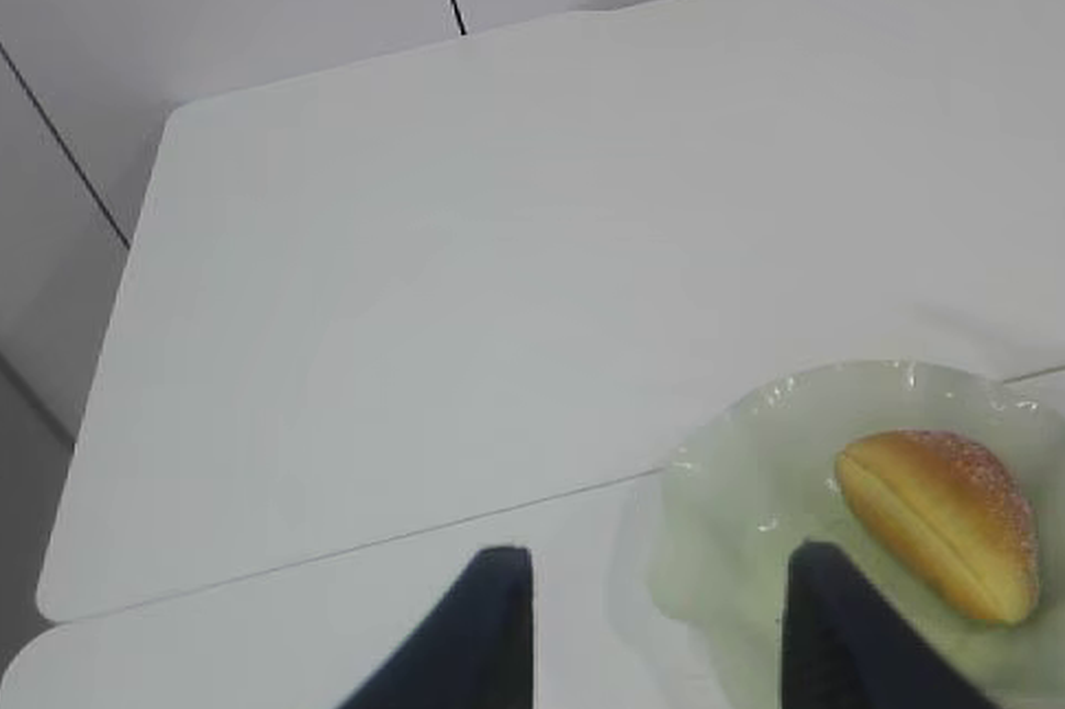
Tell me how wide the bread at pixel (934, 494) is. (in inches) 2.5
What length does the bread at pixel (934, 494) have in inches? 4.1
